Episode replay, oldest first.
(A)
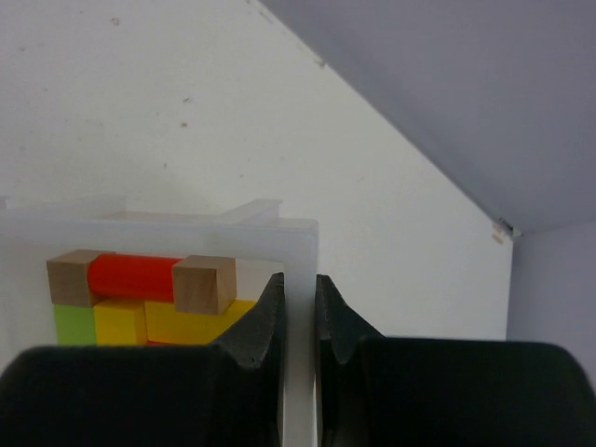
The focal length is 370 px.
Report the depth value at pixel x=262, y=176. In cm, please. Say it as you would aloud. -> thirty-five centimetres
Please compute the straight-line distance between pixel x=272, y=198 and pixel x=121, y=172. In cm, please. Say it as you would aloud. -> thirteen centimetres
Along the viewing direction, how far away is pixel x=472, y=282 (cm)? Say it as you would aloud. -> fifty-one centimetres
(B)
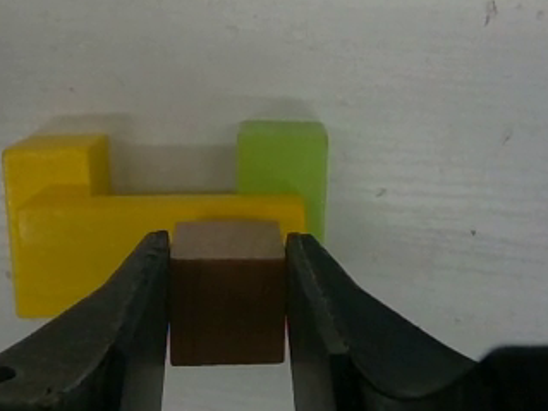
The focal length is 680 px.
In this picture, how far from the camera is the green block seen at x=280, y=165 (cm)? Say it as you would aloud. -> eighteen centimetres
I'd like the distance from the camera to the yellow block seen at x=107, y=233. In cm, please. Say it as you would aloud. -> eighteen centimetres
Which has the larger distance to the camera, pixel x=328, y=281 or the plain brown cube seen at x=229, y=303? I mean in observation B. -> the plain brown cube seen at x=229, y=303
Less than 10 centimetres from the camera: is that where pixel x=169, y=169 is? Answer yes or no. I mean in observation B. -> no
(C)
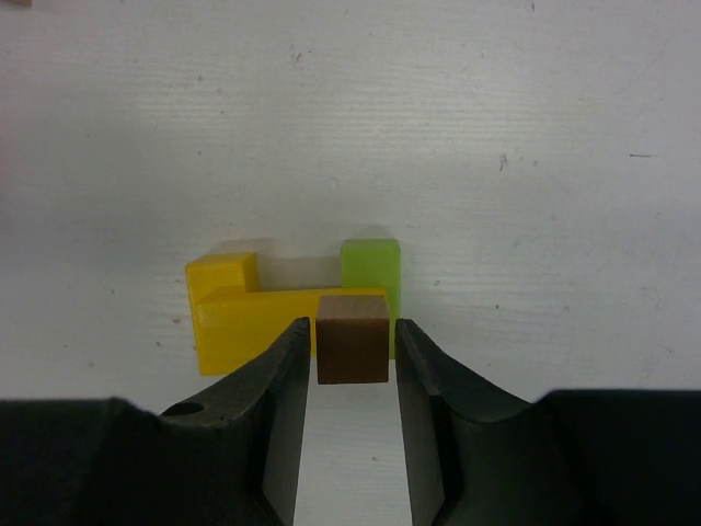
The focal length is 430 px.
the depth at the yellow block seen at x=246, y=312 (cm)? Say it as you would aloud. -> seventeen centimetres
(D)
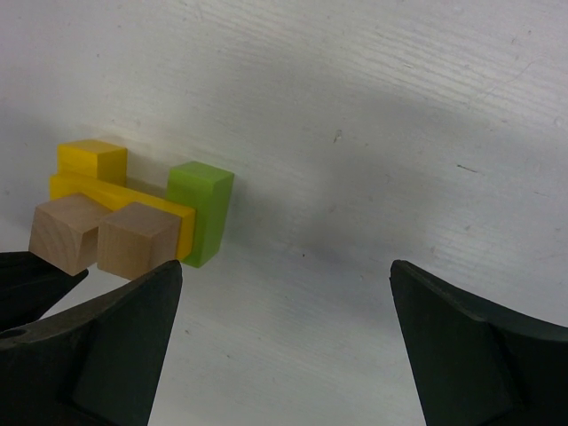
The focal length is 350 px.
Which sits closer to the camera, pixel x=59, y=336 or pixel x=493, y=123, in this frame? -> pixel x=59, y=336
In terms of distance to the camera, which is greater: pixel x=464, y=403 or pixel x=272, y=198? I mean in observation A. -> pixel x=272, y=198
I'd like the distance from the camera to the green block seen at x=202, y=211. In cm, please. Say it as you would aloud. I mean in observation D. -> seventeen centimetres
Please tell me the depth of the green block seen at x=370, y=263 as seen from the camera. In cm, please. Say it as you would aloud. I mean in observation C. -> eighteen centimetres
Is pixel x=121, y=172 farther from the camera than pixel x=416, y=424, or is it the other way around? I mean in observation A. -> pixel x=121, y=172
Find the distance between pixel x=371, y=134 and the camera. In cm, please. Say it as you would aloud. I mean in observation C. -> nineteen centimetres
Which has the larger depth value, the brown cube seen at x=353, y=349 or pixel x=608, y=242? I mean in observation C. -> pixel x=608, y=242
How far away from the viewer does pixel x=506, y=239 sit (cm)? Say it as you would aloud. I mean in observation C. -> twenty centimetres
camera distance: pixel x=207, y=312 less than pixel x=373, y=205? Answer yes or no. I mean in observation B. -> yes
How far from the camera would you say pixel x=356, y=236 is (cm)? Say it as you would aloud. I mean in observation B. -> twenty-one centimetres
